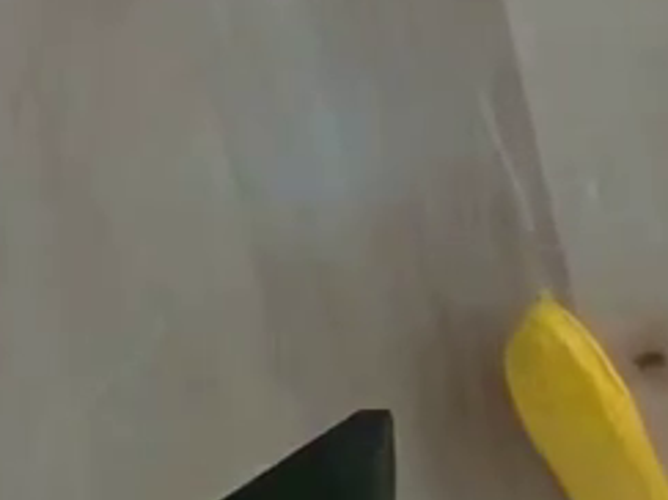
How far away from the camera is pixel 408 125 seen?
0.131 metres

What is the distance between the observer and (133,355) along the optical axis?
137 millimetres

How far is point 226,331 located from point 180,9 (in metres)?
0.046

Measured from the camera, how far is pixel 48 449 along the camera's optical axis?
0.140 metres

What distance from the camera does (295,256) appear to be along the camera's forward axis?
0.133 m

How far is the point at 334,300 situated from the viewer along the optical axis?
133mm

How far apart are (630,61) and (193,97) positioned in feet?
0.206

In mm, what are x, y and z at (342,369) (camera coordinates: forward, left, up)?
(133, -2, -17)

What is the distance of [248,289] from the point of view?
13.4 centimetres

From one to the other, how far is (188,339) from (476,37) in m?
0.060

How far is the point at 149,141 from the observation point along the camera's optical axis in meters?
0.136

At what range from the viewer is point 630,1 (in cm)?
12.6

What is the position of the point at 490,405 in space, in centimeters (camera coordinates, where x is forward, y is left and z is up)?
(13.0, -2.3, -2.3)

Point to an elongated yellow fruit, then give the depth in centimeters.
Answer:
(614, 498), 11.6 centimeters
